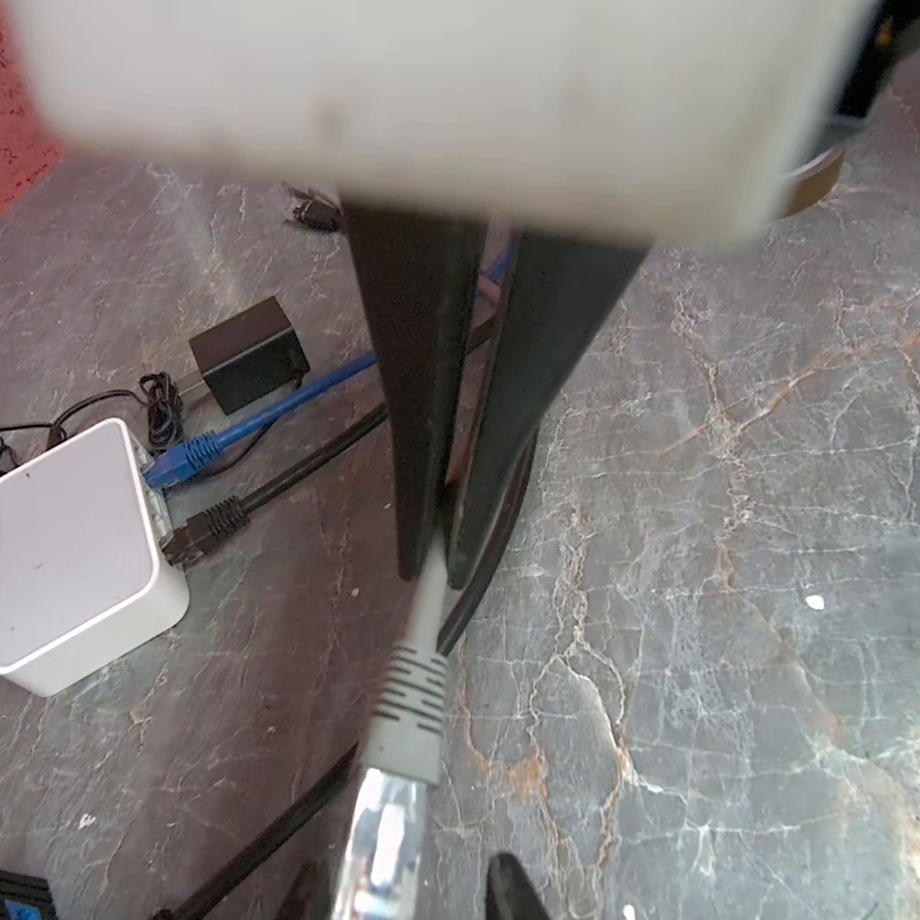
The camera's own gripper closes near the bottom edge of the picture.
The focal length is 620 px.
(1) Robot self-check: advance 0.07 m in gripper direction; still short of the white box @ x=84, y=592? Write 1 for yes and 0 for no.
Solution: 1
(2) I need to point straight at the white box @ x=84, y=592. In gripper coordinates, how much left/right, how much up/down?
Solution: 0.12 m left, then 0.03 m down.
